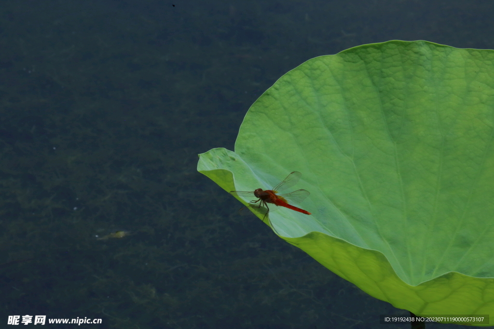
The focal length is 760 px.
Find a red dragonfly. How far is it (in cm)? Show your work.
Pixel: (276, 198)
Edge pixels: (230, 193), (309, 192)
Apparent span = √((309 - 230)² + (193 - 192)²) = 79 px
Physical span ≈ 5.6 cm
Distance from the camera = focal length · physical span / apparent span = 760 · 5.6 / 79 = 53.9 cm
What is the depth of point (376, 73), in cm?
58.7
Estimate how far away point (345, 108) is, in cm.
58.9
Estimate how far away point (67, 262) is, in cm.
74.8
